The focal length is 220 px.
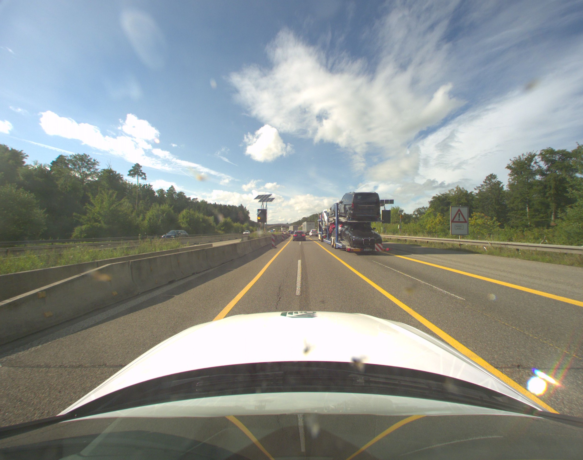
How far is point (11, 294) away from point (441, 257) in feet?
47.7

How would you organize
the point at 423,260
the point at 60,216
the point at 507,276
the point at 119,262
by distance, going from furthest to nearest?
the point at 60,216, the point at 423,260, the point at 507,276, the point at 119,262

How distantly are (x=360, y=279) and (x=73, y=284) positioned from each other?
6.60m

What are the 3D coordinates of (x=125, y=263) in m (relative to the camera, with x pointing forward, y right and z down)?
(5.26, -4.10, 0.82)

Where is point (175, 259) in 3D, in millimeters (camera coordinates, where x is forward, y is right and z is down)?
(6969, -3849, 985)

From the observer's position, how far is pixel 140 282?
5.57m

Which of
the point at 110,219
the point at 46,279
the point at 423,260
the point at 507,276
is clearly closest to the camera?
the point at 46,279

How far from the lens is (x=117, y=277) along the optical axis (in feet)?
16.4

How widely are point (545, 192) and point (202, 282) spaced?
3208 inches

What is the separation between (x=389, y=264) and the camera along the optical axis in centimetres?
926

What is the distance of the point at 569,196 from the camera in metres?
17.6

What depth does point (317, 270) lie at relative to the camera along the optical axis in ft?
26.5

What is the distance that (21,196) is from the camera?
20676 millimetres

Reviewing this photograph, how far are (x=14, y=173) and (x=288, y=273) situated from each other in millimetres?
56089

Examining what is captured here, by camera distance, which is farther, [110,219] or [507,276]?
[110,219]

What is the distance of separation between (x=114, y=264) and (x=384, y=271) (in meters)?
8.24

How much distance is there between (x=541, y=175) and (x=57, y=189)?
11465cm

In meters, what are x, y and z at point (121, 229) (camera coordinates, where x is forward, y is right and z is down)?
(30.87, -24.63, 0.09)

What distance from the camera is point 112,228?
30.6 meters

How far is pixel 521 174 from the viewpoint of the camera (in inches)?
2311

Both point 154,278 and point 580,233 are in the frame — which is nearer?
point 154,278

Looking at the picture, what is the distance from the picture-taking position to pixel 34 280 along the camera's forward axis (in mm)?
4098

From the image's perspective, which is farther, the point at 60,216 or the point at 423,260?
the point at 60,216
